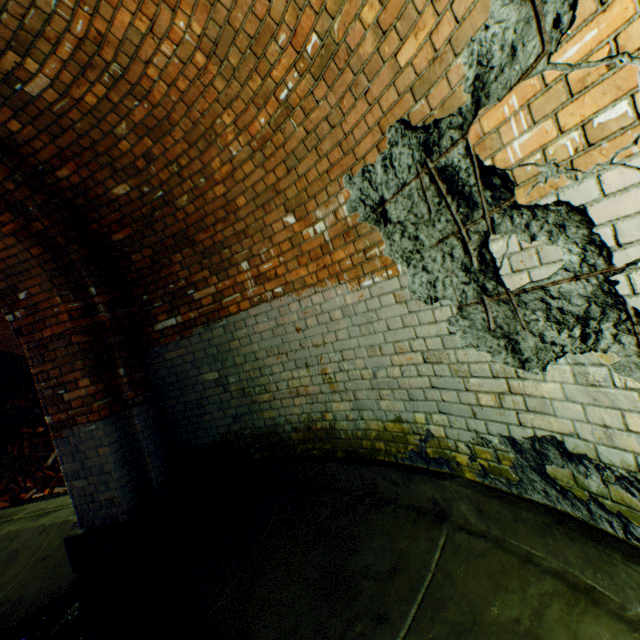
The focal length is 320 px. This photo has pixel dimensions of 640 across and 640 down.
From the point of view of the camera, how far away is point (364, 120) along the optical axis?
6.62ft

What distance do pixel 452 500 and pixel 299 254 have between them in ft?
7.38

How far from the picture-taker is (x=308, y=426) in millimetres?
3271

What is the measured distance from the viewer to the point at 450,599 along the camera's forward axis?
183 centimetres

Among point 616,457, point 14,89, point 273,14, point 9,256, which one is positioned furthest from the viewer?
point 9,256

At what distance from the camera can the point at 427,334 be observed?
2.17 m

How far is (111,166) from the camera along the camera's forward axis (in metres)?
3.18

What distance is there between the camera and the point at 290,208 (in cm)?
279

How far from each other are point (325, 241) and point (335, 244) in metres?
0.11

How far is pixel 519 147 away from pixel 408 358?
56.7 inches

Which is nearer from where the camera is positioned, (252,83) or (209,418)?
(252,83)

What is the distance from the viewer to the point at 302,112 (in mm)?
2295

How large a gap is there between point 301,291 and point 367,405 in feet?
3.88

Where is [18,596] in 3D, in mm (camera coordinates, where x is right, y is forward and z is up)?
(-3128, 3320, -2869)

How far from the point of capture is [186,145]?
2912 millimetres

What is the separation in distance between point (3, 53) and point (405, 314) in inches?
143

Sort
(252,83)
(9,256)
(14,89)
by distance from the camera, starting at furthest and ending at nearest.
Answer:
1. (9,256)
2. (14,89)
3. (252,83)

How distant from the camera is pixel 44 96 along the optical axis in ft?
8.91

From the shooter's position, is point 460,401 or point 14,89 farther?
point 14,89

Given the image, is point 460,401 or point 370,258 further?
point 370,258

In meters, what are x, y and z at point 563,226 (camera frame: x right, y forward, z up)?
(0.99, 1.30, 0.38)

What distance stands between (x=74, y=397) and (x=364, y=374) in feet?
10.1

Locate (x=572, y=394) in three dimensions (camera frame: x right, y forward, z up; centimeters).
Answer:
(116, 147, -34)
